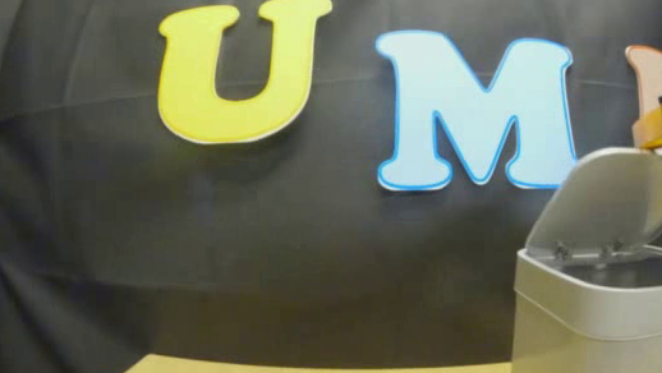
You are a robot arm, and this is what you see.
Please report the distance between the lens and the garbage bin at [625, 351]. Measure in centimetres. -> 24.3 centimetres.
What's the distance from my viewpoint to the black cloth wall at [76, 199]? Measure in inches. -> 28.5 inches.
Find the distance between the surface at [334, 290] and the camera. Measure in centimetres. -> 71.1 centimetres.
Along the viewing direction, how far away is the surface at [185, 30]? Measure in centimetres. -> 71.6 centimetres.
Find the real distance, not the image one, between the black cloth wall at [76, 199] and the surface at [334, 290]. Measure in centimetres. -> 56.4 centimetres.
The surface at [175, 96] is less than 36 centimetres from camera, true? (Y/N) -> N.
